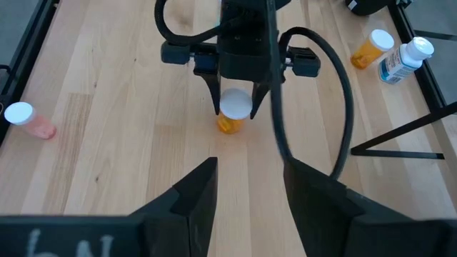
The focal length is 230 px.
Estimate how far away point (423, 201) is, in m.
0.37
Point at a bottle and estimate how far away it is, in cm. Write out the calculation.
Location: (402, 63)
Edges: (396, 49), (413, 70)
Size in the image = sqrt((413 - 396)^2 + (70 - 49)^2) = 27 px
Physical size ≈ 5.0 cm
Depth = focal length * physical size / size in the image = 230 * 5.0 / 27 = 42.6 cm
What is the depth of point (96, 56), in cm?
37.7
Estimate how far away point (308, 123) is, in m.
0.40
